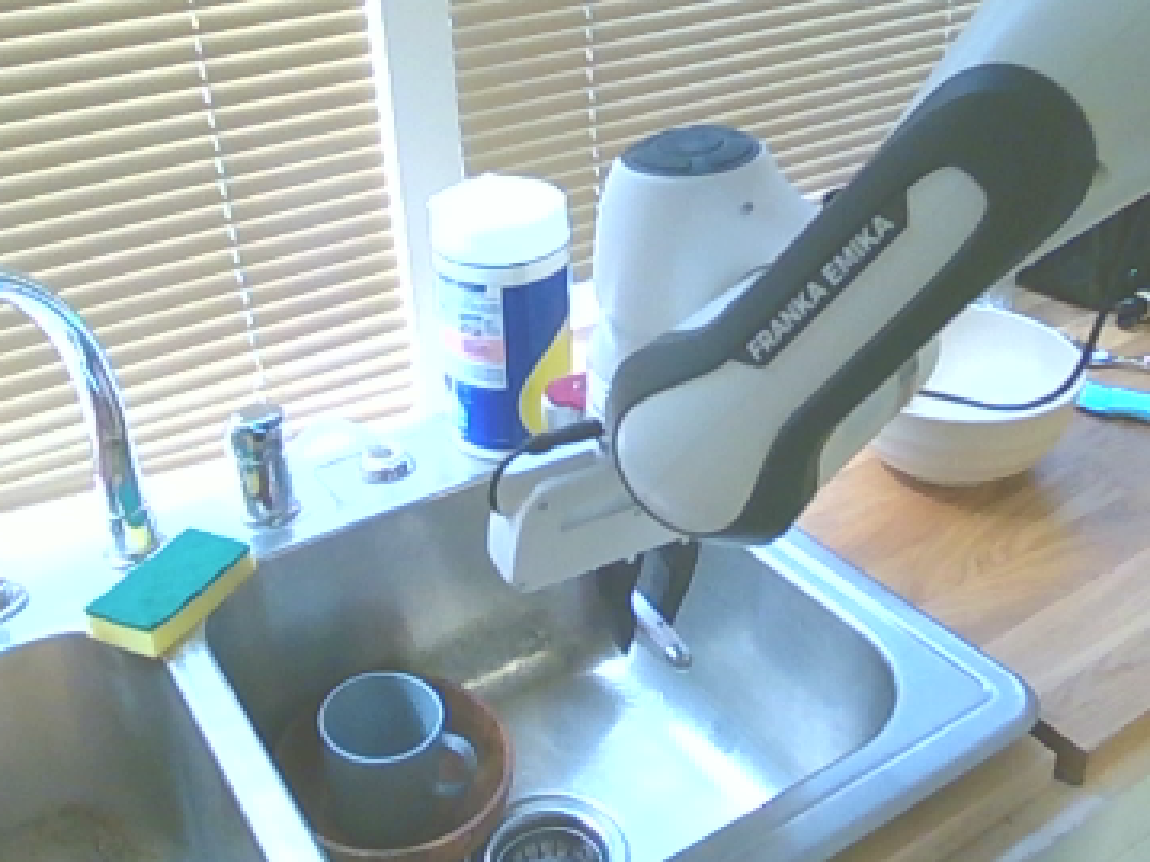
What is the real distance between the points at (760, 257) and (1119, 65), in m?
0.216
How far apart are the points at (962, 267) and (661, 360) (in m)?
0.143
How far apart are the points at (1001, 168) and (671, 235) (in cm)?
20.4
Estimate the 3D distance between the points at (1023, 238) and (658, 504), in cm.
19.7
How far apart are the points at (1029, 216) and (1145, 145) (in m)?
0.044
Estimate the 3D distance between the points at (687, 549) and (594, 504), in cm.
9.7
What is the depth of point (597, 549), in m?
0.723
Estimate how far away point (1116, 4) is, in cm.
41.3
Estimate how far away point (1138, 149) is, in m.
0.425
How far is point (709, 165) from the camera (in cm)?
61.0
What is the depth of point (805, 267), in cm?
47.9
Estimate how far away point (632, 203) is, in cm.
61.6
